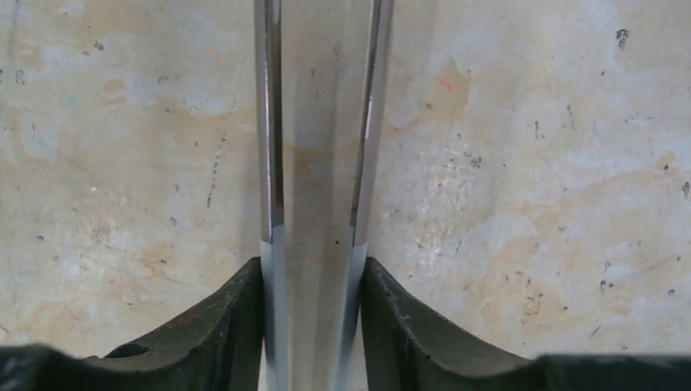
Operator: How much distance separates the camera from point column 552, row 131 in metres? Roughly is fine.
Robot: 0.15
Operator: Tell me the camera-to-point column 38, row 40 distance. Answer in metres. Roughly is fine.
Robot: 0.13
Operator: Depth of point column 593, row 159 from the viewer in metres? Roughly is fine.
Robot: 0.15
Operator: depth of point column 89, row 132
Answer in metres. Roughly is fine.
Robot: 0.14
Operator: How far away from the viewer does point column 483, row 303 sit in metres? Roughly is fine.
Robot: 0.16
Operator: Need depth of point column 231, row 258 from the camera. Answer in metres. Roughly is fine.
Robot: 0.15
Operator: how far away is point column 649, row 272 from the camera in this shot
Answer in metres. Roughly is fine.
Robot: 0.16
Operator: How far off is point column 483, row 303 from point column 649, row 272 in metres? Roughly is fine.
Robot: 0.06
